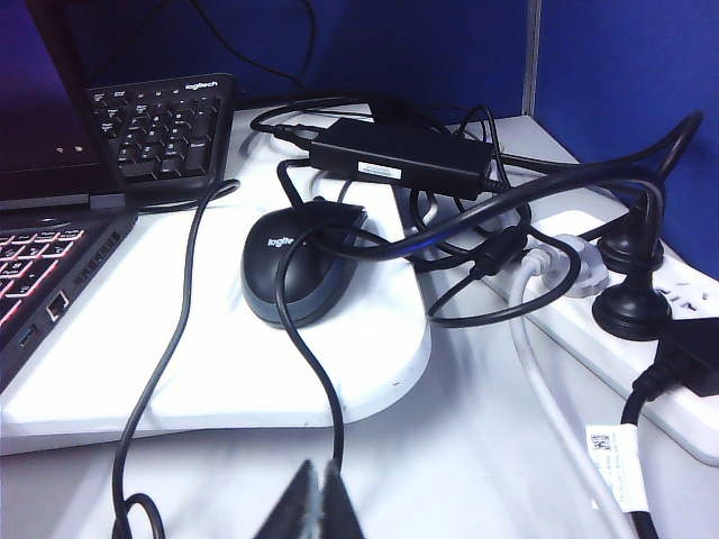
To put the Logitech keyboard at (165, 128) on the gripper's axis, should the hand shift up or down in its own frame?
down
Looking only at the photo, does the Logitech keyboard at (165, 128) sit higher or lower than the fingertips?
Higher
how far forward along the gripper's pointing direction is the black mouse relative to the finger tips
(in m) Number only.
0.146
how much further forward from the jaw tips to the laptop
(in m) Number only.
0.252
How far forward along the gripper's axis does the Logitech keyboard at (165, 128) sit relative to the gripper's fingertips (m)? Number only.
0.354
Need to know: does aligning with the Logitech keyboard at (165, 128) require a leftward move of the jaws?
Yep
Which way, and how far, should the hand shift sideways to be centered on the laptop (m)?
0.201 left
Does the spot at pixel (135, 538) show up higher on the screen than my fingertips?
Nope
